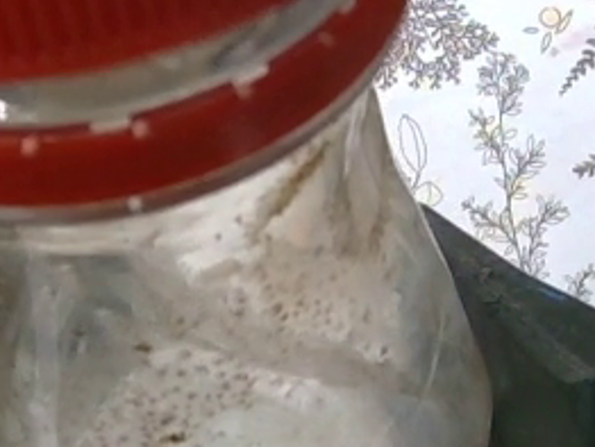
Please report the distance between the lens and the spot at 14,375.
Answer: The camera is 8.1 cm from the spot at 14,375.
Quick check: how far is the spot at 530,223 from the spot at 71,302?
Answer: About 25.8 cm.
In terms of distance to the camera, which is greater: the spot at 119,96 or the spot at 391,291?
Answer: It's the spot at 391,291.
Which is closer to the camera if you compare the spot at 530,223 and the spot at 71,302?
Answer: That would be the spot at 71,302.
